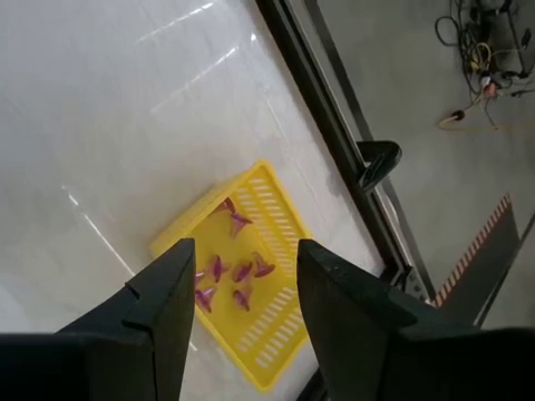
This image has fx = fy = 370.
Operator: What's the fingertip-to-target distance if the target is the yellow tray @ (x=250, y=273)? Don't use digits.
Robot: twenty-three centimetres
